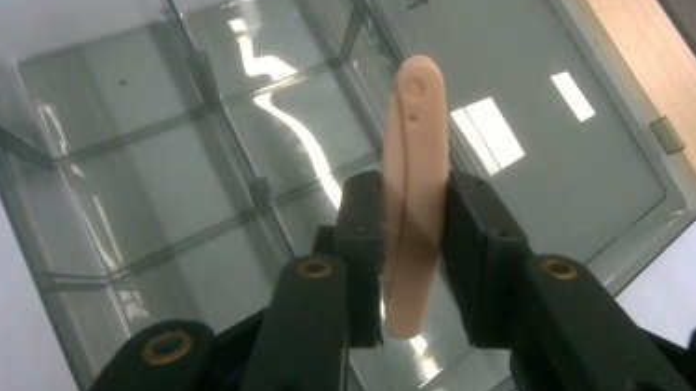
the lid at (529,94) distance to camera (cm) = 20.9
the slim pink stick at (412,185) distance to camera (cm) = 8.6
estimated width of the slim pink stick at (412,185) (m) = 0.013
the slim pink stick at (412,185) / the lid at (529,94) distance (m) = 0.149
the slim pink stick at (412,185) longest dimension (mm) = 66
